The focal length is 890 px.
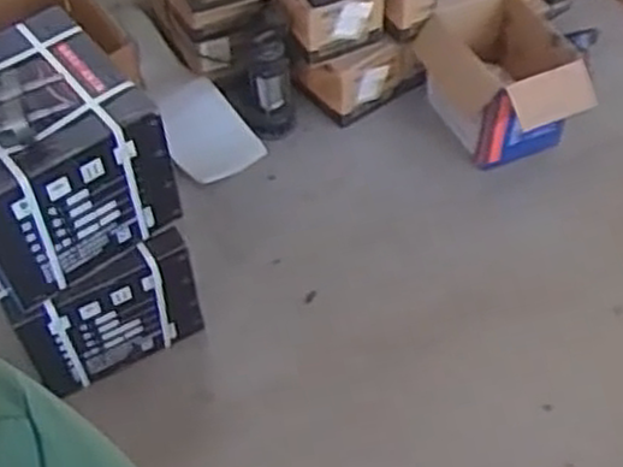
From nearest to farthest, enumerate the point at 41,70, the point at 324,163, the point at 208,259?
1. the point at 41,70
2. the point at 208,259
3. the point at 324,163

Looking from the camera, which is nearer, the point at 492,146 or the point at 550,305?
the point at 550,305

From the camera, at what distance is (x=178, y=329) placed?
1880 millimetres

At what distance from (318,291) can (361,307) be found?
106mm

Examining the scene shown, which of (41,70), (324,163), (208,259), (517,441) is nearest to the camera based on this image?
(41,70)

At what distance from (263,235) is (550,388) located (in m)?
0.738

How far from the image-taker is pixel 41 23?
1725 millimetres

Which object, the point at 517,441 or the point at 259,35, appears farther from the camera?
the point at 259,35

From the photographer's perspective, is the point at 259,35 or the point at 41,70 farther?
the point at 259,35

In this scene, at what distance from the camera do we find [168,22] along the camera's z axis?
8.176 feet

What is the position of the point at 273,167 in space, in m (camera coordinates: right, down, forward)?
(-0.096, -0.166, 2.239)

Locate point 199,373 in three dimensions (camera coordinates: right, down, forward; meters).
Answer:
(-0.239, 0.298, 1.874)

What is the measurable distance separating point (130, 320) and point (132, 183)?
0.319m

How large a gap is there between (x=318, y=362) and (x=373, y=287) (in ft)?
0.767

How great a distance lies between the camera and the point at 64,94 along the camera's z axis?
1.558m

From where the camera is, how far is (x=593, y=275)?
1934 millimetres

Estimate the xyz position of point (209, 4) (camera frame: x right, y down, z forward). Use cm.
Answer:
(-23.5, -53.0, 204.8)

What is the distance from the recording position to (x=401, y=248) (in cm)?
208.4

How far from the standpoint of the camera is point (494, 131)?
6.848 ft

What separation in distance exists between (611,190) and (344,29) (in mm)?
734

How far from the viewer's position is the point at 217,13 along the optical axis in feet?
7.069

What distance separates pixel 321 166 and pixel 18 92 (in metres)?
0.883

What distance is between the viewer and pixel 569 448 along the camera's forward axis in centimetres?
174.0
